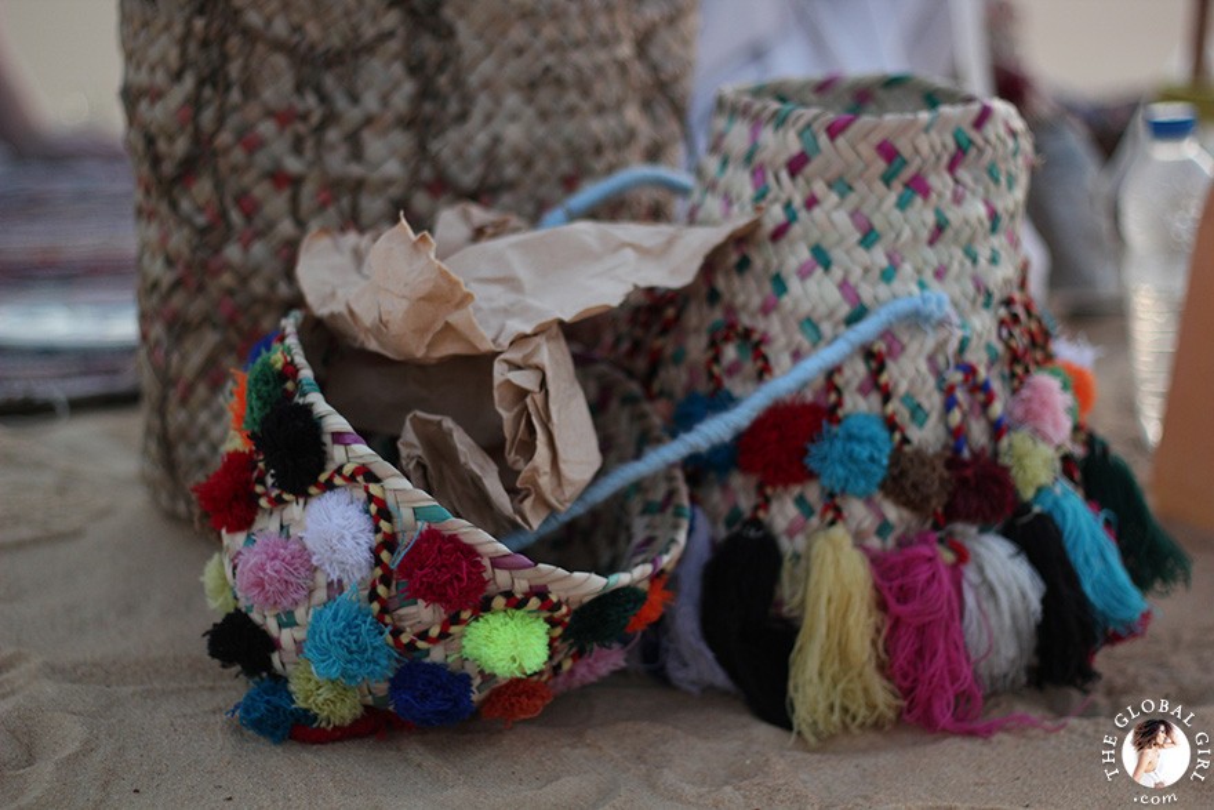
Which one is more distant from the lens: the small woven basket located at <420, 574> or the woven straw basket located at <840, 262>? The woven straw basket.
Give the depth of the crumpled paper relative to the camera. 34.1 inches.
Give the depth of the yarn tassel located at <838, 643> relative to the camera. 35.2 inches.
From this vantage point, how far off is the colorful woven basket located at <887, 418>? 36.1 inches.
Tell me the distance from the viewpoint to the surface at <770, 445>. 36.2 inches.
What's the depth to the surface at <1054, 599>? 35.7 inches.
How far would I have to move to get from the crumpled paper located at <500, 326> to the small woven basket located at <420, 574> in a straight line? 5.2 inches.
